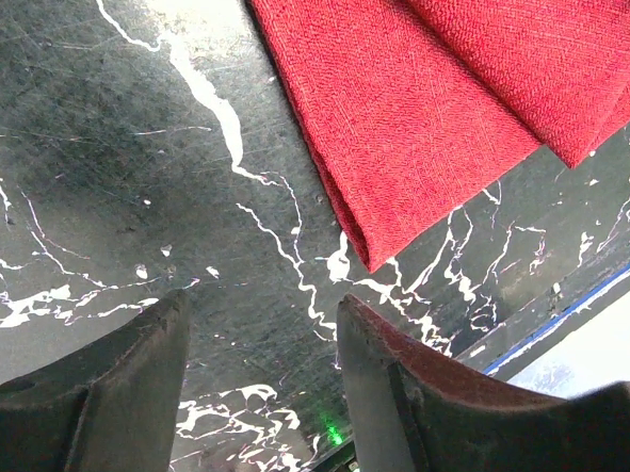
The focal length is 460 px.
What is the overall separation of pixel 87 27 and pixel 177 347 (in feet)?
0.28

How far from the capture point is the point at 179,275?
172mm

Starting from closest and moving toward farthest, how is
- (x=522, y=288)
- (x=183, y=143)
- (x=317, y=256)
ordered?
(x=183, y=143) < (x=317, y=256) < (x=522, y=288)

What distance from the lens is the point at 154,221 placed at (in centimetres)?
15.1

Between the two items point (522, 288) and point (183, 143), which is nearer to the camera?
point (183, 143)

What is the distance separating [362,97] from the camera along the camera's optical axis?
0.16 metres

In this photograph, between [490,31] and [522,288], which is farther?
[522,288]

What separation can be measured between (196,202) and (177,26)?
2.27 inches

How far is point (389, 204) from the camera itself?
19.1cm

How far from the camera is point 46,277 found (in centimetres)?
14.2

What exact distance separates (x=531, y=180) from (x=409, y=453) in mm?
219

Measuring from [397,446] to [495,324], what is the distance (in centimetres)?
30.5

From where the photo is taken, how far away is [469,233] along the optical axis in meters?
0.26

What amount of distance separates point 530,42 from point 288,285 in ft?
0.42

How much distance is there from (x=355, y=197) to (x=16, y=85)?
113 millimetres

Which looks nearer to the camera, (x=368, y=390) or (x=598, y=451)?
(x=598, y=451)

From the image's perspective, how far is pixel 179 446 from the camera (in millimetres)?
246

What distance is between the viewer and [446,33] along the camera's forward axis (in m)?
0.15

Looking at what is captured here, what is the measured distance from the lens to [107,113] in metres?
0.12

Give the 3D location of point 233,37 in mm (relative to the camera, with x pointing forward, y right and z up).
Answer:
(129, -23, 56)

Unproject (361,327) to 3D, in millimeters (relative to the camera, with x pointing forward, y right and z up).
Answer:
(110, 11, -22)

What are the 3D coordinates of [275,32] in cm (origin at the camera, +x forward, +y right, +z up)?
(12.9, -1.1, 5.7)

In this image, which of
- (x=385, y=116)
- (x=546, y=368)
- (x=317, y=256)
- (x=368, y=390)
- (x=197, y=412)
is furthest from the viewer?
(x=546, y=368)
